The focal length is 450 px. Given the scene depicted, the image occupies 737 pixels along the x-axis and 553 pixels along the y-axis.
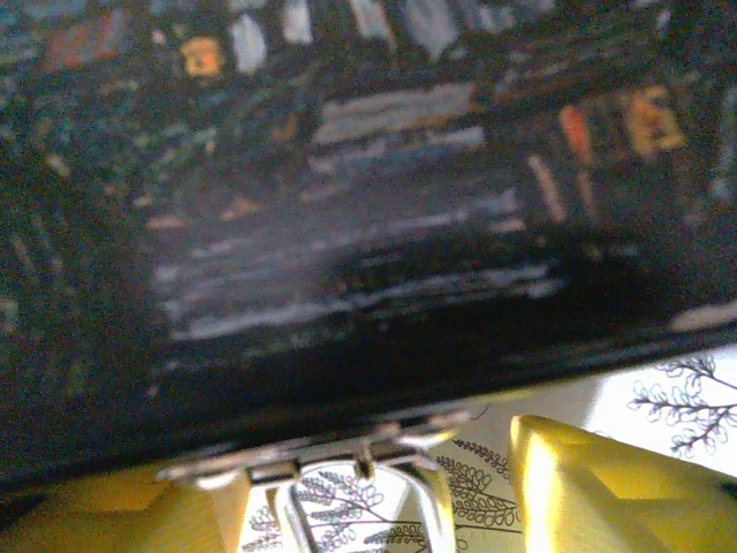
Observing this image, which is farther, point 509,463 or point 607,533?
point 509,463

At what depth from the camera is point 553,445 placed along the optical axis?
7.7 cm

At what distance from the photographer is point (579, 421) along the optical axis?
103 mm

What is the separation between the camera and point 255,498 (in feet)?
0.34

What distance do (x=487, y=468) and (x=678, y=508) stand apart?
48 mm

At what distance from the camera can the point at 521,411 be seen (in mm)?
105

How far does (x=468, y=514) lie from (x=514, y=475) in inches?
0.67

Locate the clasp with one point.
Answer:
(364, 444)

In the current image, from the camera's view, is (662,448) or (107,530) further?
(662,448)

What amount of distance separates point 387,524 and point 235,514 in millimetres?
35

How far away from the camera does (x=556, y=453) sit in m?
0.07

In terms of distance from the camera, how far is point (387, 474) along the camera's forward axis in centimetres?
10.4

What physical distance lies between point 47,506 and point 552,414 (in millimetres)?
97

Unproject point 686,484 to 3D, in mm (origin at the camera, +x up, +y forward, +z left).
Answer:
(-30, 64, -46)

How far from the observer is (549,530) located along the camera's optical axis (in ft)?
0.24

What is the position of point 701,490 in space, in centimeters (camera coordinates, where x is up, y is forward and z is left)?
(-3.0, 6.2, -4.6)

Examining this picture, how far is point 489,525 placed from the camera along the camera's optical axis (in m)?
0.10

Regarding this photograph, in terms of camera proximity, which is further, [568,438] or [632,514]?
[568,438]

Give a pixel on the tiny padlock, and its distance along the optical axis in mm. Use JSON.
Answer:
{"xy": [434, 506], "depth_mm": 99}
